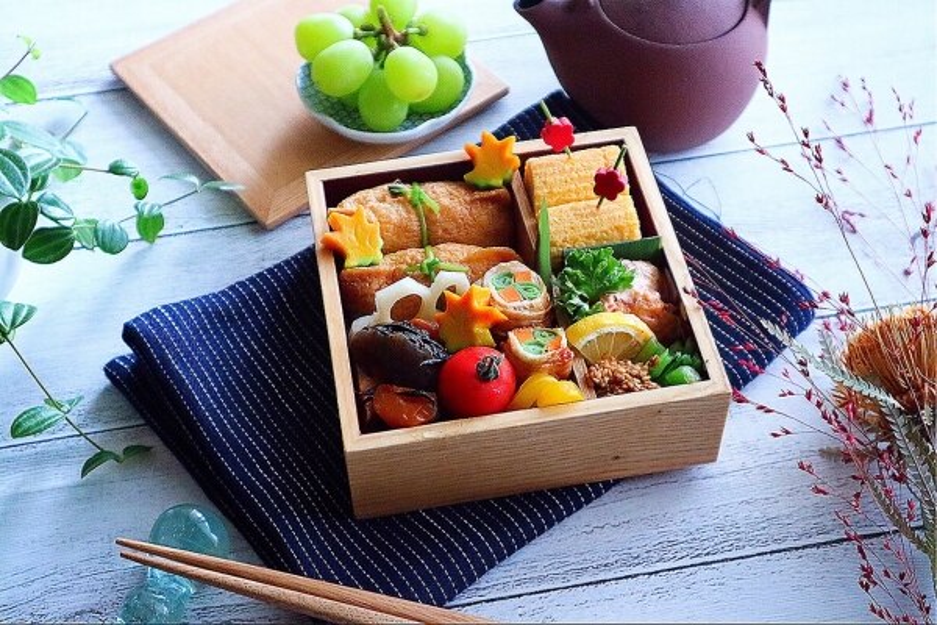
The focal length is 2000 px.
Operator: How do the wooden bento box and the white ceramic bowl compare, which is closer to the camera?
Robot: wooden bento box
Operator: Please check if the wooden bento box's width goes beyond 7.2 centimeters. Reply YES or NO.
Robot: YES
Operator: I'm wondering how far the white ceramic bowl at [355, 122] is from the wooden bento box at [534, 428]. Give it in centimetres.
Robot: 23.1
